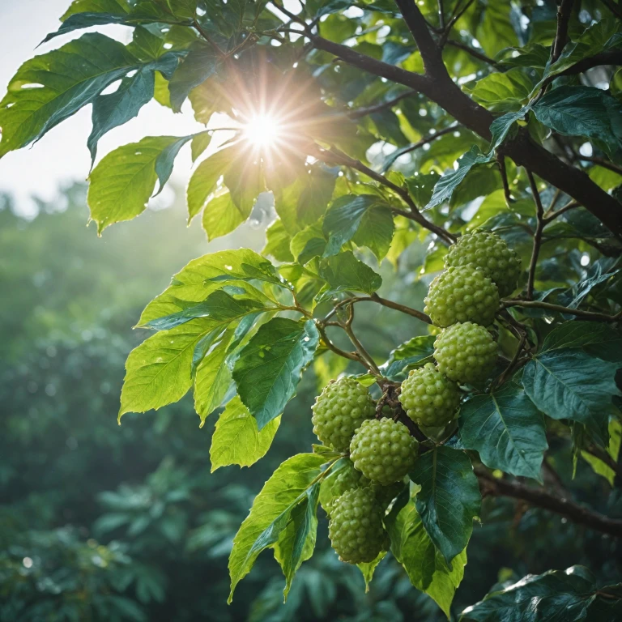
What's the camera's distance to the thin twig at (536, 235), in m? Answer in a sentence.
Measured from the camera, the thin twig at (536, 235) is 0.64m away.
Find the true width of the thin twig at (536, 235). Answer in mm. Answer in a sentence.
The real-world width of the thin twig at (536, 235) is close to 5mm.
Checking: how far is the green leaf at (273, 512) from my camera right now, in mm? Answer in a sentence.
In this image, the depth of the green leaf at (273, 512) is roughly 588mm.
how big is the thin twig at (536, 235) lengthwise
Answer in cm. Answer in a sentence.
Measured end to end, the thin twig at (536, 235) is approximately 9cm.
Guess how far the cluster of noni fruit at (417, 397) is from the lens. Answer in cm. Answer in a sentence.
The estimated depth of the cluster of noni fruit at (417, 397) from the camera is 55cm.
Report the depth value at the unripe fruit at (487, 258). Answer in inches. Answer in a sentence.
In this image, the depth of the unripe fruit at (487, 258) is roughly 23in.
